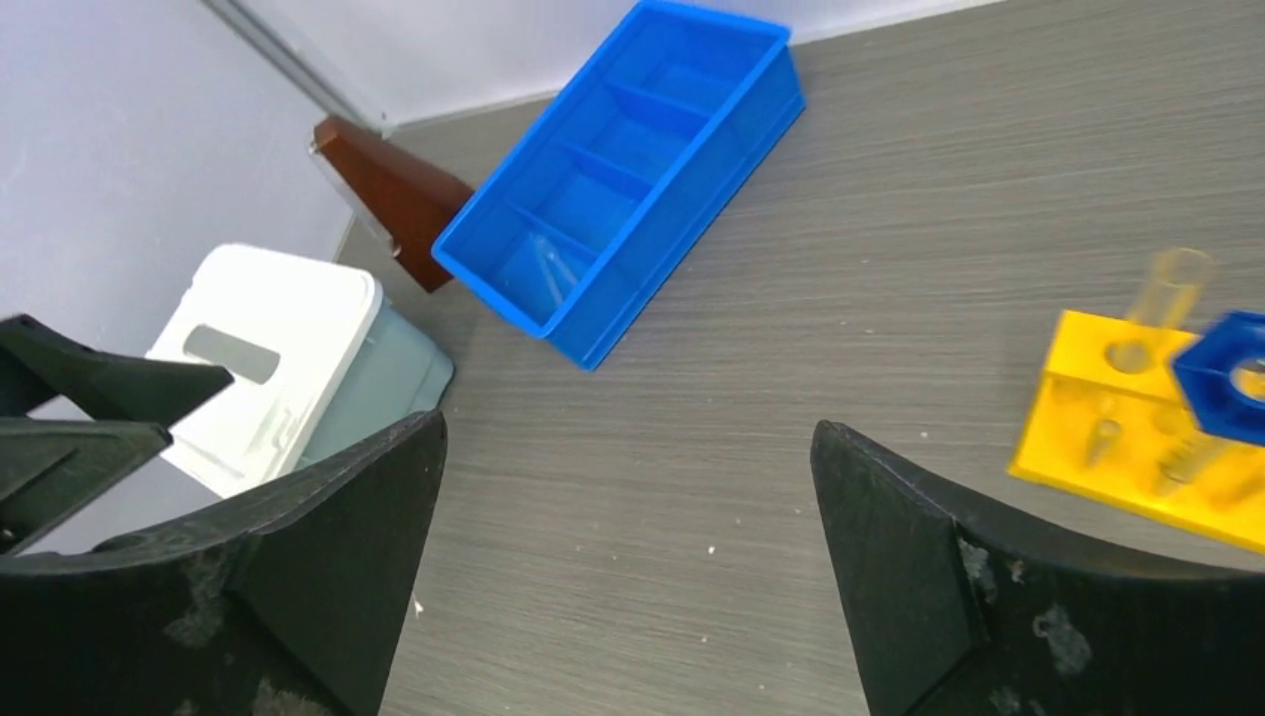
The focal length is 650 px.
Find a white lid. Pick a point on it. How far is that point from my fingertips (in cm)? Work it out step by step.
Where the fingertips would meet: at (622, 433), depth ≈ 14.9 cm
White lid: at (275, 313), depth ≈ 58.8 cm
Ahead = object depth − fingertip depth = 58.8 − 14.9 = 43.9 cm
Right of the fingertips ≈ -32.8 cm
Down from the fingertips ≈ -5.9 cm
Total distance = √(ahead² + right² + down²) = √(43.9² + (-32.8)² + (-5.9)²) = 55.1 cm
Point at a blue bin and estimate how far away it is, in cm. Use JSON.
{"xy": [677, 120], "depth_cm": 62.8}
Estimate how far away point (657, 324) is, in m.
0.59
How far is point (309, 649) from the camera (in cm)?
9.1
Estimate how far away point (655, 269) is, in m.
0.58
